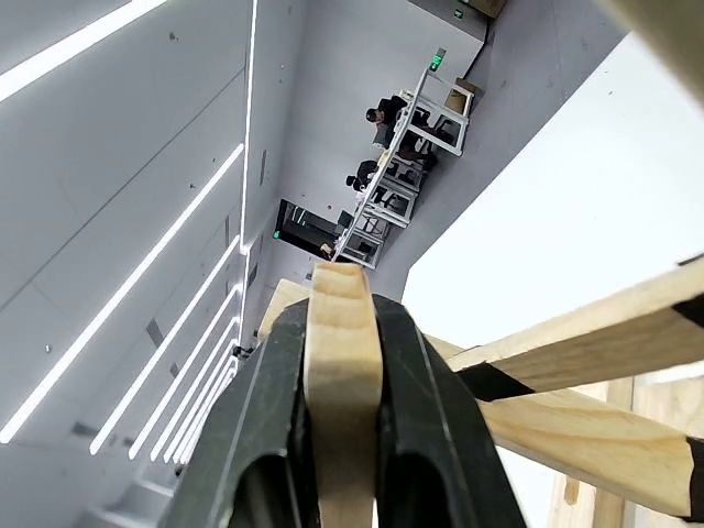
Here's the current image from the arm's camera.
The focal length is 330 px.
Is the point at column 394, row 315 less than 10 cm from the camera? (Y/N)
Y.
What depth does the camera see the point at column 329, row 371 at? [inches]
2.3 in.
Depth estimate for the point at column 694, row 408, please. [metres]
0.157 m.
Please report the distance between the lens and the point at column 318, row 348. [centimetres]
6.2 cm.
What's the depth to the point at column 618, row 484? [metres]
0.135 m.
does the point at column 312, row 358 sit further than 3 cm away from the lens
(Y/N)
Y.
